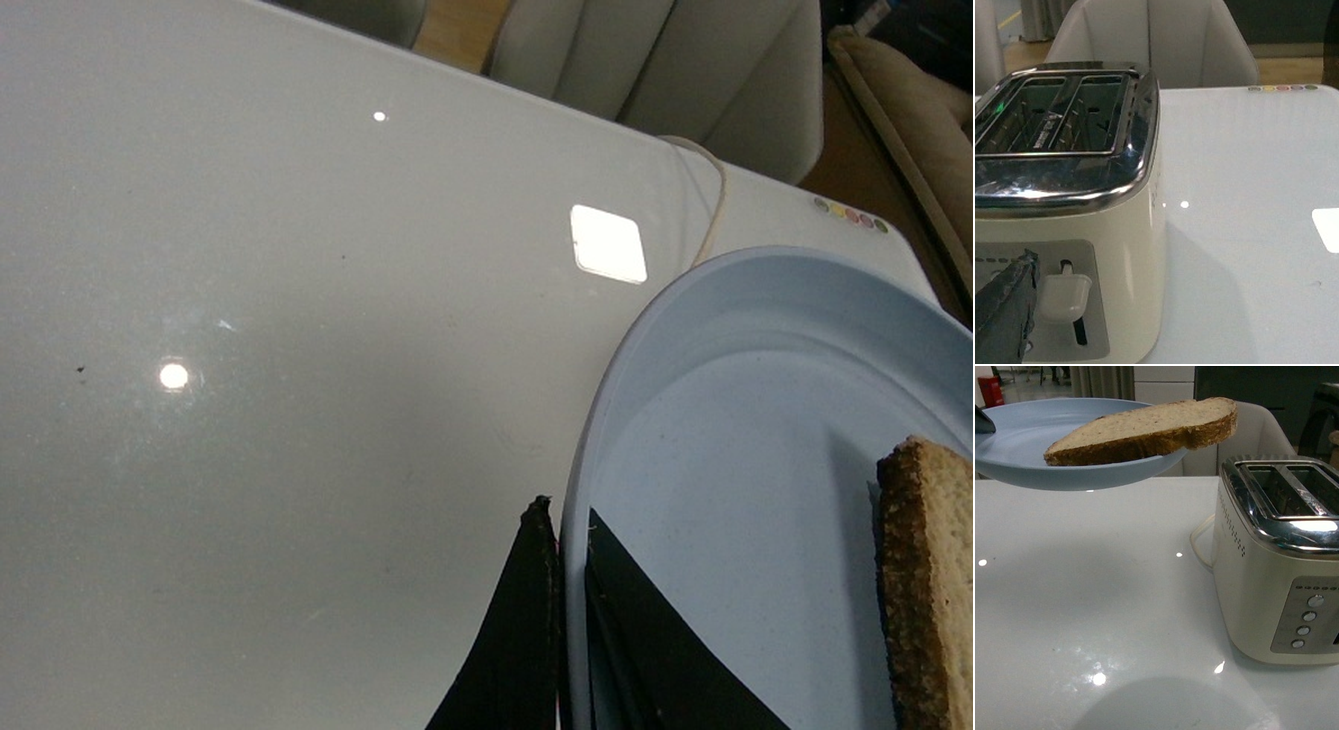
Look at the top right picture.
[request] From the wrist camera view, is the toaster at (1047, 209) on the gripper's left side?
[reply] yes
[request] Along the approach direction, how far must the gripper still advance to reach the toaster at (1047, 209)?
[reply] 12.2 centimeters
